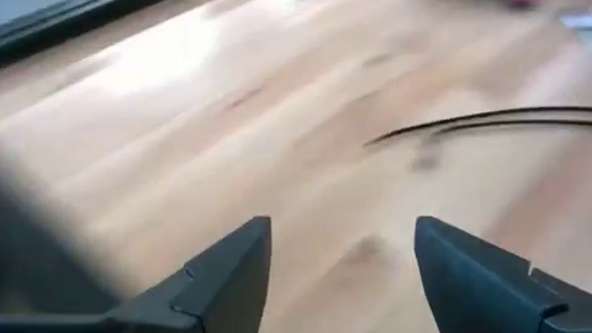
### Can you tell how far the spot at <530, 106> is from the camera? Measure in cm.
36.3 centimetres.

### Which object has the greater depth, the spot at <350, 49> or the spot at <493, 165>?
The spot at <350, 49>.

### What's the distance from my viewpoint to the spot at <411, 191>? Measure in cm.
30.4 centimetres.

### What distance is the spot at <285, 9> from the camera at? Measure in cm.
42.8 centimetres.

### how far is the spot at <530, 106> from the spot at <350, 49> in real life
Measure in cm.
17.7 centimetres.

